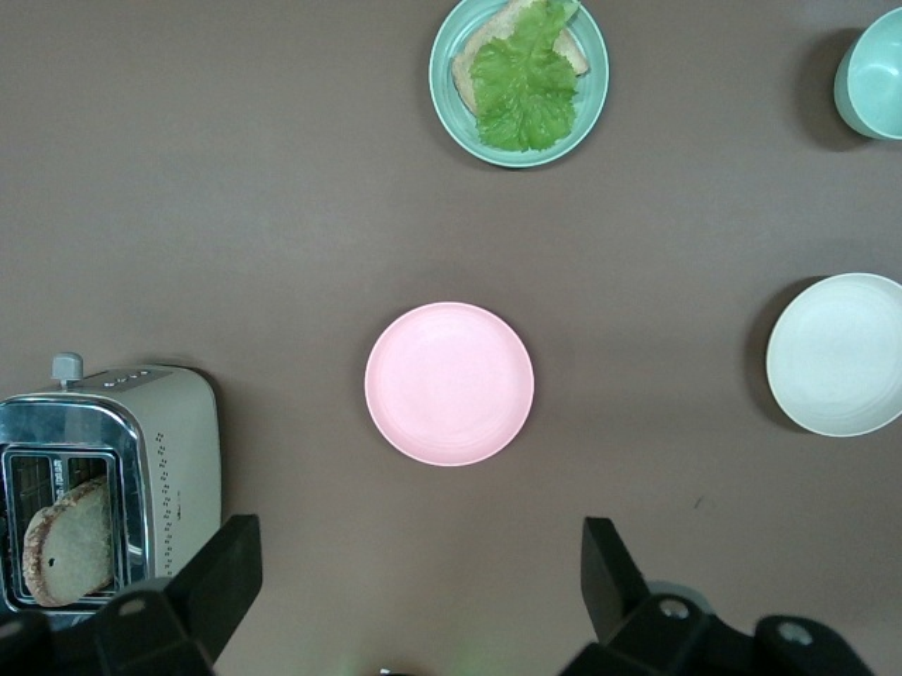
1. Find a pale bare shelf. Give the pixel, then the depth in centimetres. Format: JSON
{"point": null, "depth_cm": null}
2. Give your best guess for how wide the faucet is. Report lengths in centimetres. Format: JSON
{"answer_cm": null}
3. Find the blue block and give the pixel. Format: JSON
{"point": null}
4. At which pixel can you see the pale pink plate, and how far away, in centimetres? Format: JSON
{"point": [451, 383], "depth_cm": 65.6}
